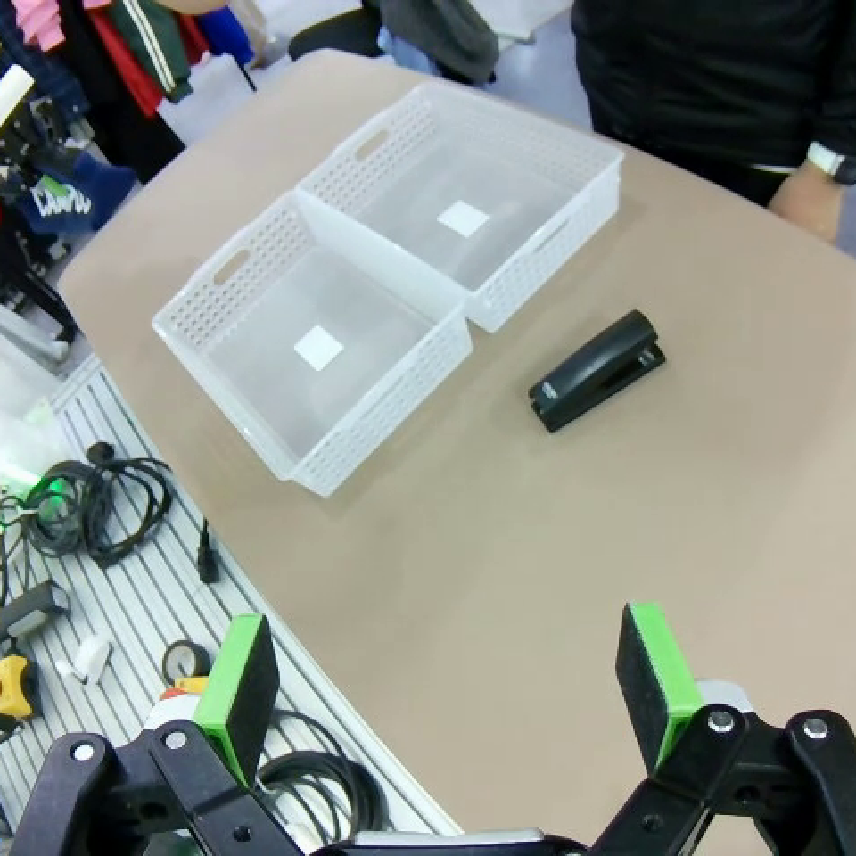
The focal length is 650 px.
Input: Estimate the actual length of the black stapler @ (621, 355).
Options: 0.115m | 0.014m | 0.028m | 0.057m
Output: 0.115m
